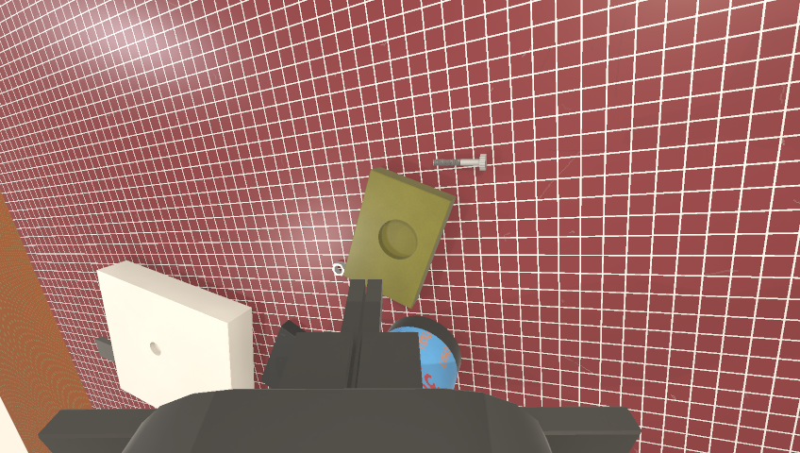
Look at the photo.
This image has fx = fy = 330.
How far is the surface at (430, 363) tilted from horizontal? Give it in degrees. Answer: 90°
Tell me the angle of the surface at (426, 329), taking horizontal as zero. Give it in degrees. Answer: 89°
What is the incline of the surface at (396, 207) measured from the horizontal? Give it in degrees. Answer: 0°
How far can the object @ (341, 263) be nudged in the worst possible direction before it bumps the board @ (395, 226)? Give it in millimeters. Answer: 5 millimetres
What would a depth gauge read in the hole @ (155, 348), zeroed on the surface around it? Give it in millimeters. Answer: 5 millimetres
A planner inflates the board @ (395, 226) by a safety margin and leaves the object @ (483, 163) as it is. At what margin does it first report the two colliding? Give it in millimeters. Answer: 14 millimetres
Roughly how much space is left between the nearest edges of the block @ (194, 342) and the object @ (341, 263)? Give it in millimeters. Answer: 107 millimetres
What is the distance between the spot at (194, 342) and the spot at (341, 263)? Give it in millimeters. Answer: 172 millimetres
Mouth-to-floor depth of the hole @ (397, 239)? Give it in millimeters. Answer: 5 millimetres
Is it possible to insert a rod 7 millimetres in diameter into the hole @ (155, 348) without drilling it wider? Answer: Yes
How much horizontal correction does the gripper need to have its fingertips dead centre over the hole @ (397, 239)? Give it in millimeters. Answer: 26 millimetres
